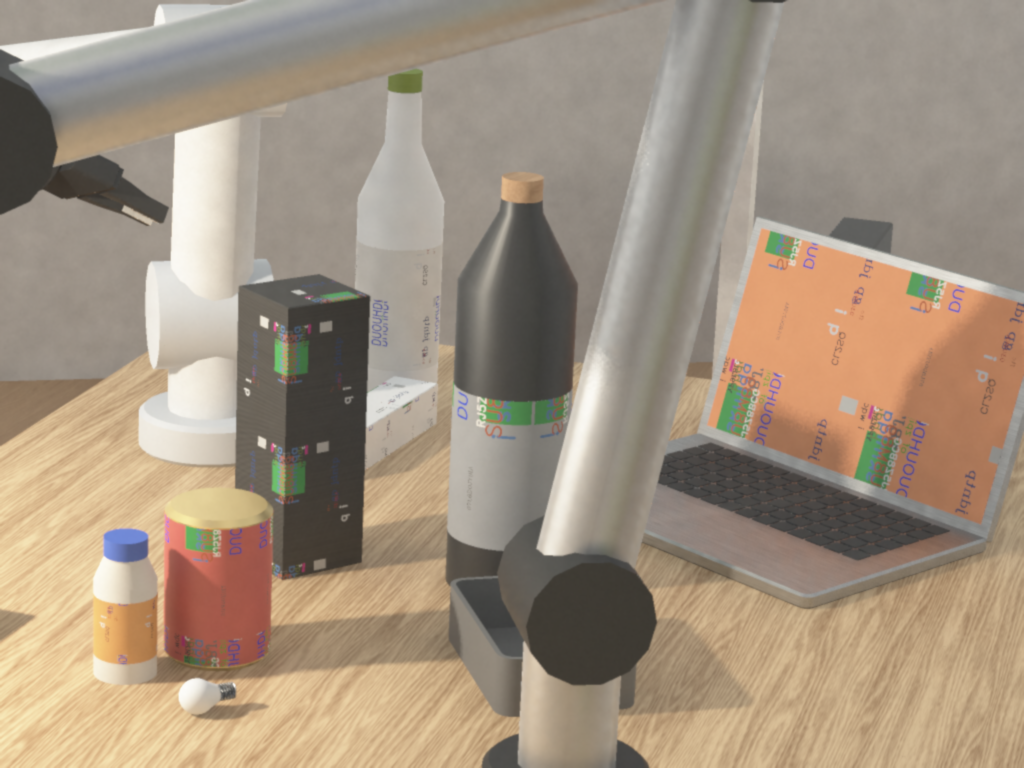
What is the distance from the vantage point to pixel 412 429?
7.870 ft

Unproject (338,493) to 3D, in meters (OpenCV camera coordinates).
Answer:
(-0.130, 0.082, 2.085)

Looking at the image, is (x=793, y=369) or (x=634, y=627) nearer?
(x=634, y=627)

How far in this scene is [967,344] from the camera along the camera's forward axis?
87.82 inches

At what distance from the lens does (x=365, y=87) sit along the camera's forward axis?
4929mm

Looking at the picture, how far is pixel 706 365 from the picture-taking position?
205.63 inches

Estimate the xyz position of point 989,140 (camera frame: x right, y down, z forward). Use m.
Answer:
(0.899, -0.458, 5.245)

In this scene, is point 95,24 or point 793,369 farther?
point 95,24

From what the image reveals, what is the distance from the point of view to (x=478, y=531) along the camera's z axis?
2044 mm

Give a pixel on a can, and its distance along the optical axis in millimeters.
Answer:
(217, 578), 1884 millimeters

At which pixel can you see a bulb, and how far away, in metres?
(204, 695), 1.829 metres

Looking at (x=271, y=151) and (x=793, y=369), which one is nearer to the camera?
(x=793, y=369)

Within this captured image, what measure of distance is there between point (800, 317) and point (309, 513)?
507 millimetres

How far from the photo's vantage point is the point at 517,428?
201.5 cm

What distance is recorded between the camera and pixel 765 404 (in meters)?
2.369

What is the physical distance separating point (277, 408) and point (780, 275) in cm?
53.1

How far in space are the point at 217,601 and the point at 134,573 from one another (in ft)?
0.205

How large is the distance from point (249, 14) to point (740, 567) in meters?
0.734

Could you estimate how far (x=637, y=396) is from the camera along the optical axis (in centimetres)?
161.9
